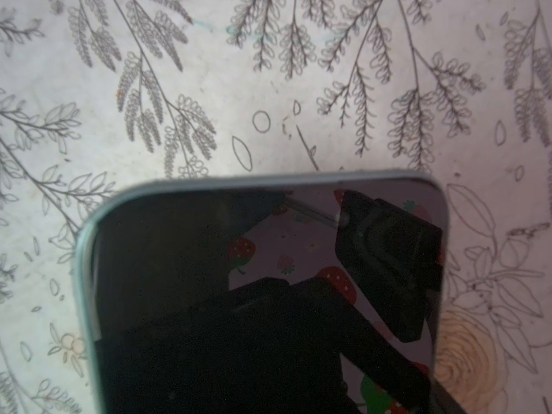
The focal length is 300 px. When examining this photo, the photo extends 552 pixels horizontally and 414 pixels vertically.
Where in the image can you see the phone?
(265, 325)

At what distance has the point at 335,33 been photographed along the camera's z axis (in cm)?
9.3

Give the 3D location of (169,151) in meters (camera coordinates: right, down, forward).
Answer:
(-0.034, -0.017, 0.100)

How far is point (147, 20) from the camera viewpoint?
100 millimetres

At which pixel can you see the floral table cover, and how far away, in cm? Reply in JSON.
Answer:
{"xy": [297, 74], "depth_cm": 9.5}

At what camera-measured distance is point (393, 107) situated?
91 mm

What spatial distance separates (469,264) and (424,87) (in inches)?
2.15

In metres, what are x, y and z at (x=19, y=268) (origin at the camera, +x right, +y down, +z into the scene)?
(-0.086, 0.020, 0.108)

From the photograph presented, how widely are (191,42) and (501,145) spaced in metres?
0.103

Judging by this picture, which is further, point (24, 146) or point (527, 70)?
point (24, 146)

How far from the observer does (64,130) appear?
0.105 metres

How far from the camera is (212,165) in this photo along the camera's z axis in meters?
0.099

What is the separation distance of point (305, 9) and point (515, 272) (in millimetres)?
102

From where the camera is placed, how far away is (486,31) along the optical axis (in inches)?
3.44

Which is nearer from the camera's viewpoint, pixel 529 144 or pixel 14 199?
pixel 529 144

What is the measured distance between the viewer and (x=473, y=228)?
89 mm

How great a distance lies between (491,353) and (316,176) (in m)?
0.079

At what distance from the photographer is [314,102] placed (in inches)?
3.71
